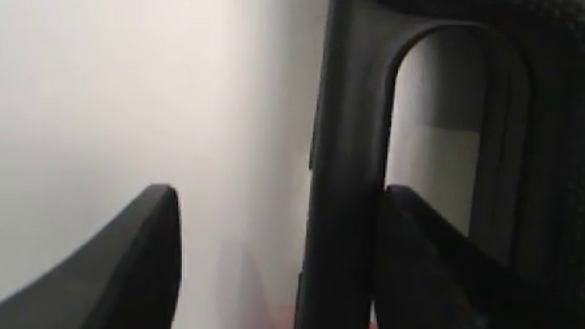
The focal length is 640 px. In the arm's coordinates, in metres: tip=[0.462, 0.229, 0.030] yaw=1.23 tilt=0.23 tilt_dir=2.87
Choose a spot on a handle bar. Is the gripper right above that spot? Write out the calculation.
Handle bar: pixel (348, 192)
Going straight down, the gripper lands at: (275, 198)
Gap right in the image: about 0.013 m
Gap up in the image: about 0.014 m
Image right, in the arm's axes = (cos(yaw), sin(yaw)) = (cos(1.23), sin(1.23)) = (0.334, 0.942)
Image up, in the arm's axes = (-sin(yaw), cos(yaw)) = (-0.942, 0.334)
Move = gap right * image right + gap up * image up = 0.013 * (0.334, 0.942) + 0.014 * (-0.942, 0.334) = (-0.009, 0.017) m
Goal = tip + move = (0.462, 0.229) + (-0.009, 0.017) = (0.453, 0.246) m
Length of the move = sqrt((-0.009)^2 + 0.017^2) = 0.019 m
Lined up (within 0.02 m)? 0.019 < 0.02, so yes
